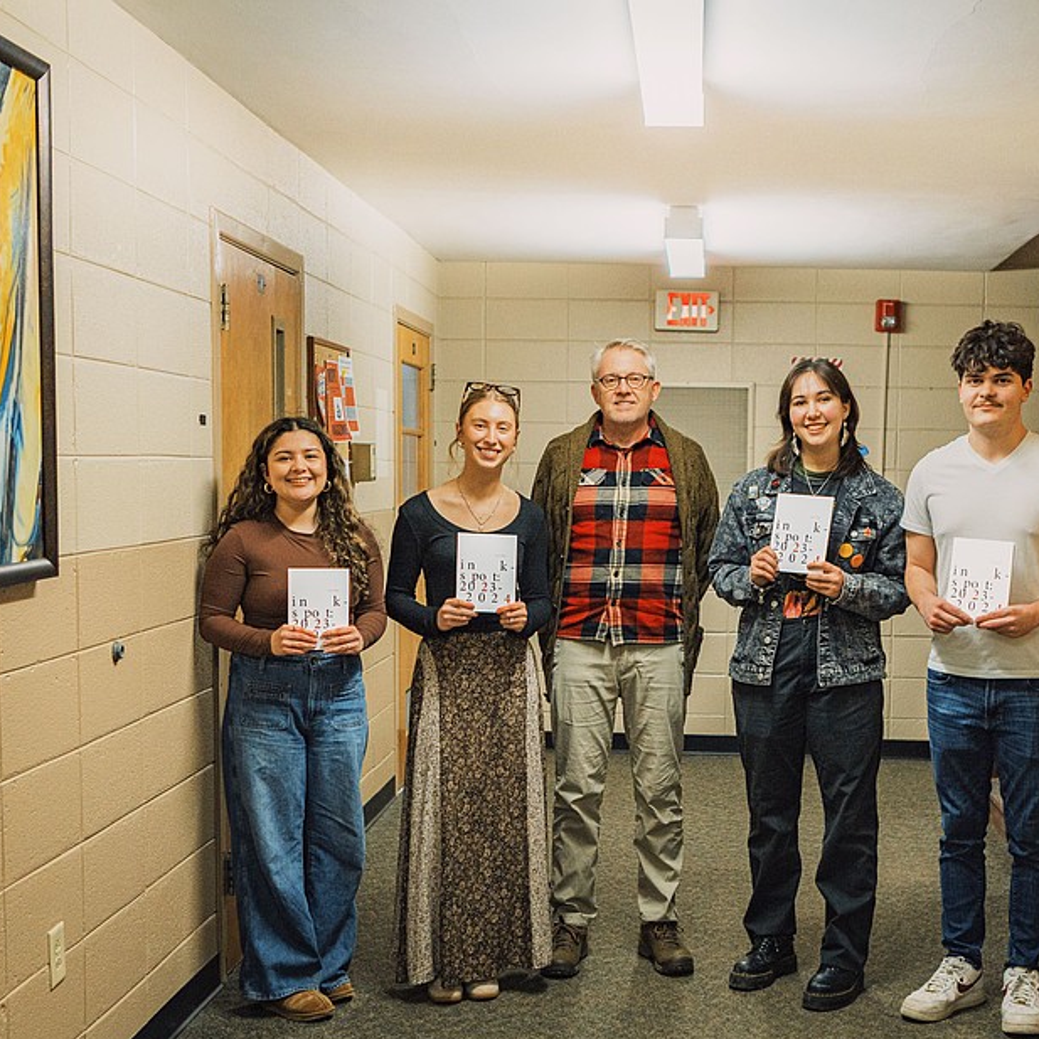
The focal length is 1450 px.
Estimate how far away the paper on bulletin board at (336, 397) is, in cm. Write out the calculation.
Opposite edges: (331, 356), (341, 442)
Real span ≈ 28.1 cm
Span in pixels = √((341 - 331)² + (442 - 356)²) = 87 px
Distance = focal length × real span / span in pixels = 1450 × 28.1 / 87 = 468.3 cm
